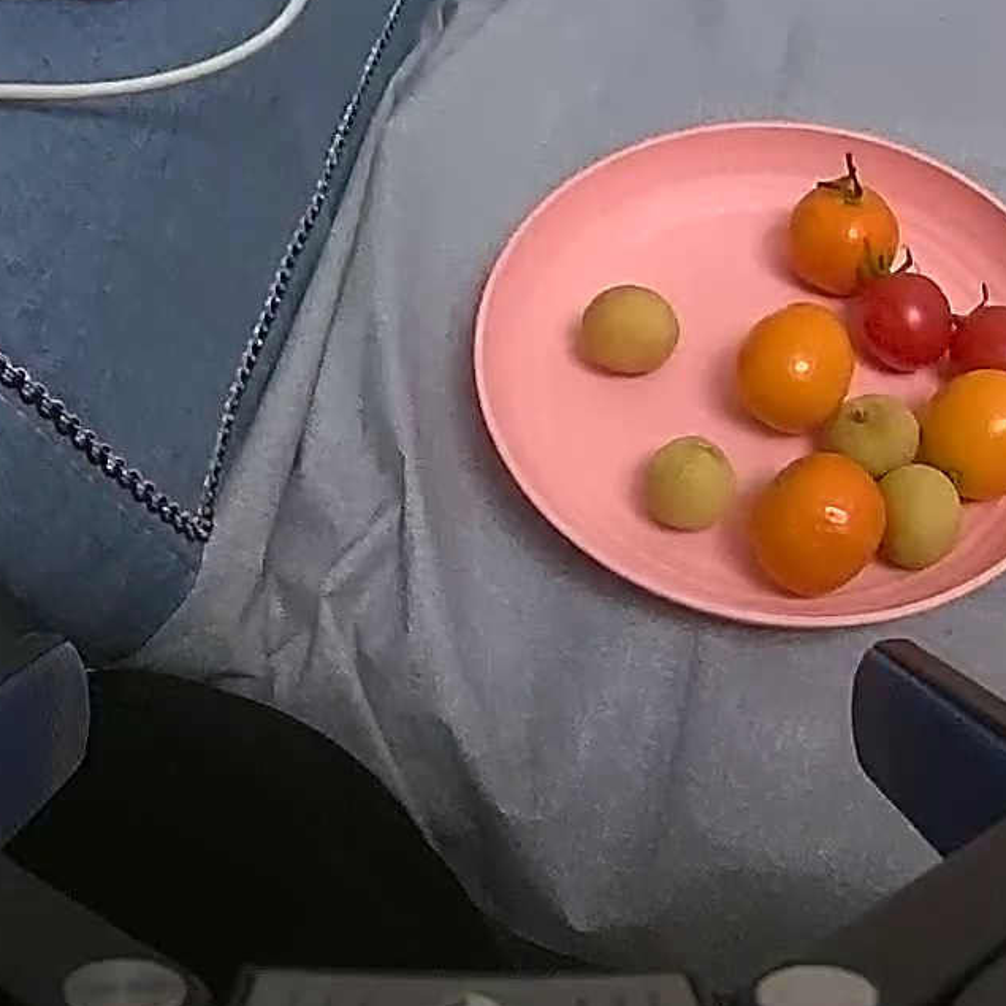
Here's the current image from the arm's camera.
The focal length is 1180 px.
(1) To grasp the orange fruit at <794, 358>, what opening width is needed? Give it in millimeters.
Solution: 35 mm
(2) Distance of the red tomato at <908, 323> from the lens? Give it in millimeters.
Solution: 352 mm
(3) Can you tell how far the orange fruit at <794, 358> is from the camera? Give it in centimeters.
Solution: 33.9 cm
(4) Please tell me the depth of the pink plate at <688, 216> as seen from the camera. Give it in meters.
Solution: 0.411 m
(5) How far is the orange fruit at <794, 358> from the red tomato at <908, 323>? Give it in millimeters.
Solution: 45 mm
